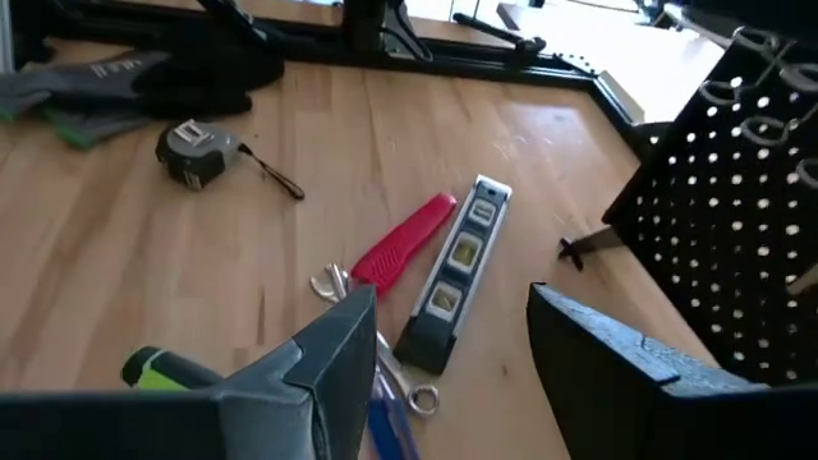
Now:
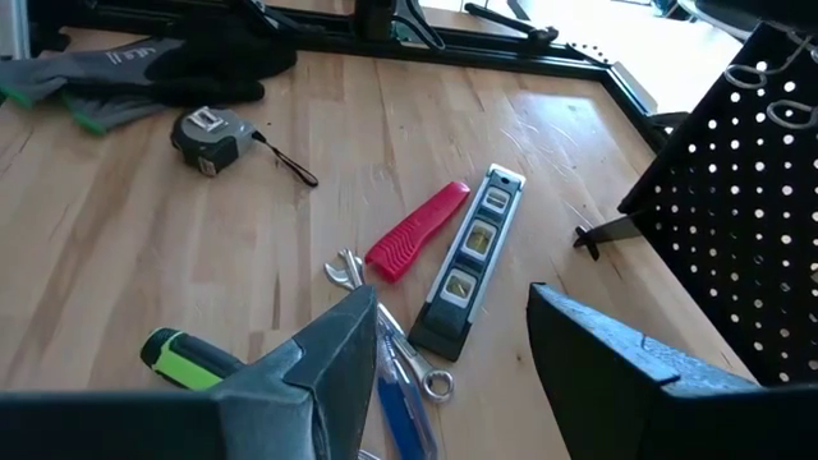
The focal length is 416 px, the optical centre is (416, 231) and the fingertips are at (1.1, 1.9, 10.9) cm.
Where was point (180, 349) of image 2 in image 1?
[162, 368]
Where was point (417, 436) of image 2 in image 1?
[401, 451]
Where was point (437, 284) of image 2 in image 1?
[423, 297]
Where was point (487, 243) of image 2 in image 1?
[473, 255]
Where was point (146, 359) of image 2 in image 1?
[127, 378]
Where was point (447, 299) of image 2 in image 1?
[433, 313]
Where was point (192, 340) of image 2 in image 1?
[175, 358]
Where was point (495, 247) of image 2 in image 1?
[481, 259]
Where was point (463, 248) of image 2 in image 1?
[449, 261]
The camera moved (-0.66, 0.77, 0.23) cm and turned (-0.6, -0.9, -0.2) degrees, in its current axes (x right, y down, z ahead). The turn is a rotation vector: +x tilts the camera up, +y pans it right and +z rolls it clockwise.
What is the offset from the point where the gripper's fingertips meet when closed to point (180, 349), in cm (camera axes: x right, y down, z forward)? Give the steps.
Same point in image 1: (162, 368)
Lens distortion: small, but the parallax is too slight for a reliable depth
Estimated depth: about 24.4 cm
Right of the camera: about -14.0 cm
Down from the camera: about 7.0 cm
Offset = (right, down, depth) - fingertips = (-14.0, 7.0, 24.4) - (1.1, 1.9, 10.9) = (-15.1, 5.1, 13.5) cm
Between the fingers? no
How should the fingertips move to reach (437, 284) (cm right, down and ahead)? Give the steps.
Same point in image 1: (423, 297)
Lens distortion: small
Corrected for the turn = (423, 297) rotated by (0.6, 0.9, 0.2) degrees = (429, 293)
Parallax in y = 293 - 284 = 9 px, too small to triangulate
Estimated depth: about 33.1 cm
Right of the camera = (x - centre x) * depth / focal length = (437 - 416) * 33.1 / 416 = 1.7 cm
Down from the camera = (y - centre y) * depth / focal length = (284 - 231) * 33.1 / 416 = 4.2 cm
Offset = (right, down, depth) - fingertips = (1.7, 4.2, 33.1) - (1.1, 1.9, 10.9) = (0.6, 2.3, 22.2) cm
Between the fingers? no
